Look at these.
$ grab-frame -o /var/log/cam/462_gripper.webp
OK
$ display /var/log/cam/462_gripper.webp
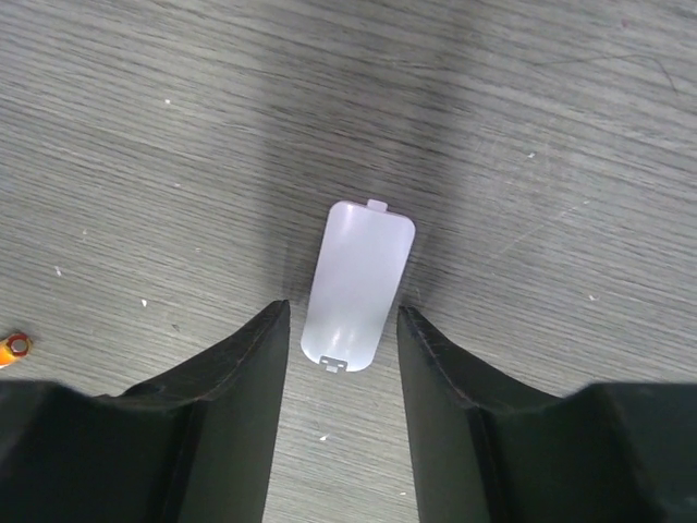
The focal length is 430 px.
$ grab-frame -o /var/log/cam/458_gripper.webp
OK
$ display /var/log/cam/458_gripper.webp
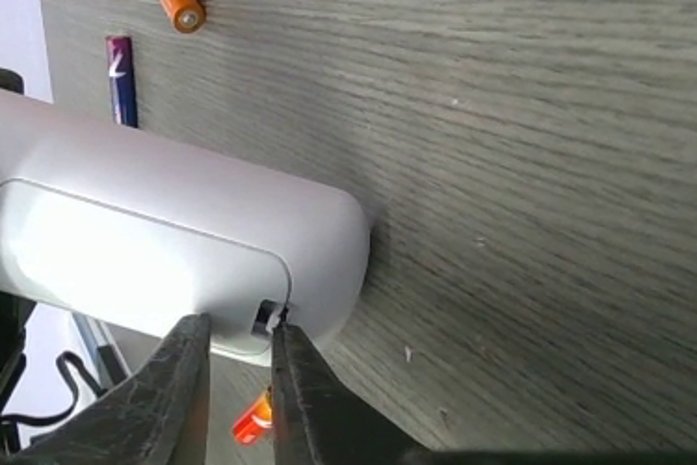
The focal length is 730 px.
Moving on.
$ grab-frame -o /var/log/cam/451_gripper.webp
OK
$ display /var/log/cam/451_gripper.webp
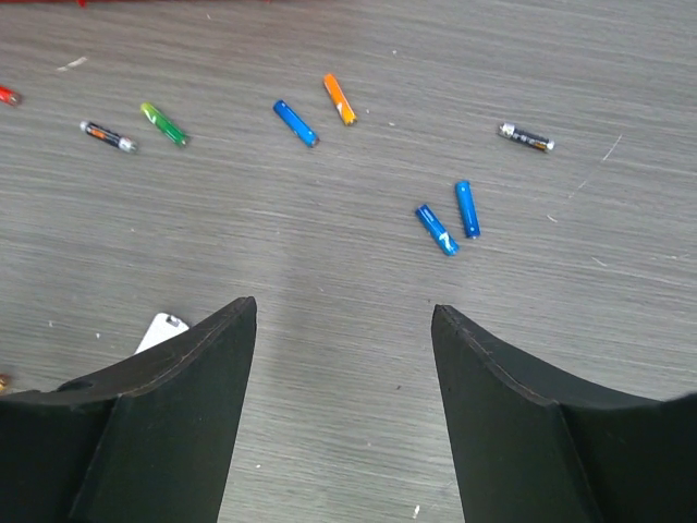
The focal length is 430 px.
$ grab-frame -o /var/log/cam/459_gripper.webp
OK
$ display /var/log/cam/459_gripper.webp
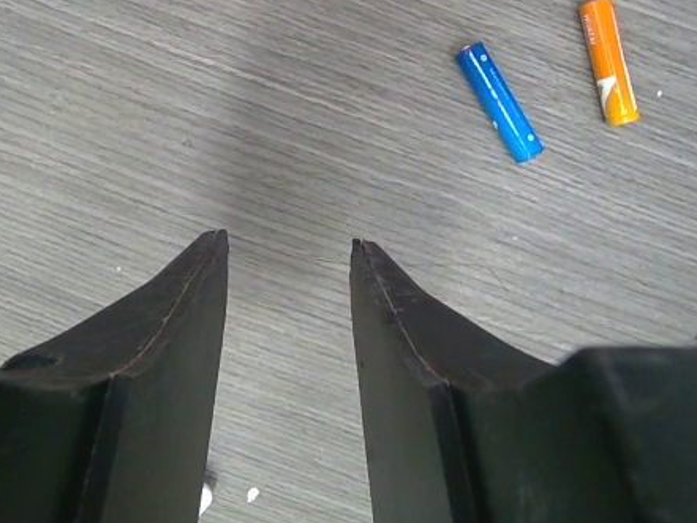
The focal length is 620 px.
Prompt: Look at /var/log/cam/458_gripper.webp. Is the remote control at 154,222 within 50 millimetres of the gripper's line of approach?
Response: Yes

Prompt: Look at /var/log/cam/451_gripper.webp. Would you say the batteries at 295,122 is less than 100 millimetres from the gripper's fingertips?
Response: No

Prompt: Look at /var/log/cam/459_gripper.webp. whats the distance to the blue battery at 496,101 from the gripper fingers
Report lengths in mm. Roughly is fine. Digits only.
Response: 100

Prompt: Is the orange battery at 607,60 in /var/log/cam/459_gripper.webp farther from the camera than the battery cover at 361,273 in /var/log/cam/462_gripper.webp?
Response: Yes

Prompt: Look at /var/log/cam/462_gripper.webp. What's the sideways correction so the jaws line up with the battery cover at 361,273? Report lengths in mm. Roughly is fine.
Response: 6 right

